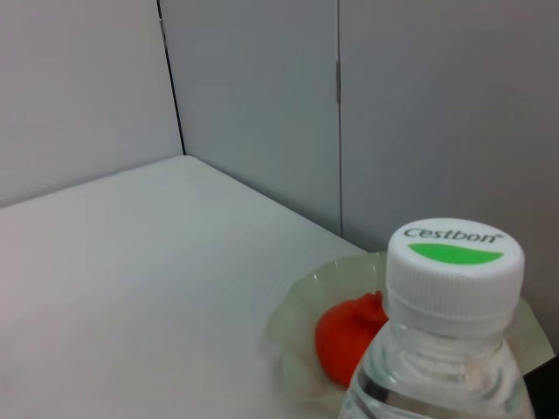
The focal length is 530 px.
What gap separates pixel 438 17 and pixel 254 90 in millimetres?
320

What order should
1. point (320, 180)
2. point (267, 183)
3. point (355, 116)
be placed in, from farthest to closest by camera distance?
1. point (267, 183)
2. point (320, 180)
3. point (355, 116)

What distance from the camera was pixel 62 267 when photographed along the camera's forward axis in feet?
2.12

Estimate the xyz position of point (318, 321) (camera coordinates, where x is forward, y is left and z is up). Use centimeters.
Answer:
(47.7, -3.0, -10.0)

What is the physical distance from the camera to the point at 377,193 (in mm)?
610

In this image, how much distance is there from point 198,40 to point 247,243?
337 mm

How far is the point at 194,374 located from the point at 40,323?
0.630ft

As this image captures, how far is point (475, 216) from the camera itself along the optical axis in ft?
1.69

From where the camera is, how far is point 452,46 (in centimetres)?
46.6

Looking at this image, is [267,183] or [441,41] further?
[267,183]

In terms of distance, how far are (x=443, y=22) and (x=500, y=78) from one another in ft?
0.23

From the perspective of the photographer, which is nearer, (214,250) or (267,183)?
(214,250)

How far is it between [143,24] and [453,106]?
566 mm

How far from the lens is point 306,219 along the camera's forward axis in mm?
721

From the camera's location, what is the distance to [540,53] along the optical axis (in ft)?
1.34

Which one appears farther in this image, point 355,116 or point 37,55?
point 37,55

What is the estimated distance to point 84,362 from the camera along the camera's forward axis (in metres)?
0.50

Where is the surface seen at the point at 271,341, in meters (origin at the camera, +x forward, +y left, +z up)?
(0.508, 0.014, -0.126)

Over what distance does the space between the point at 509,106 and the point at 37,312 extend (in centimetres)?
50.8

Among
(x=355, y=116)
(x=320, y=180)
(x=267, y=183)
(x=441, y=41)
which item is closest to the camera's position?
(x=441, y=41)

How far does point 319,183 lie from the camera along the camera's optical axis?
0.69 m

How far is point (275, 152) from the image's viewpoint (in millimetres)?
746

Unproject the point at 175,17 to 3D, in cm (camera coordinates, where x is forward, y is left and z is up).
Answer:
(83.3, 17.1, 30.3)
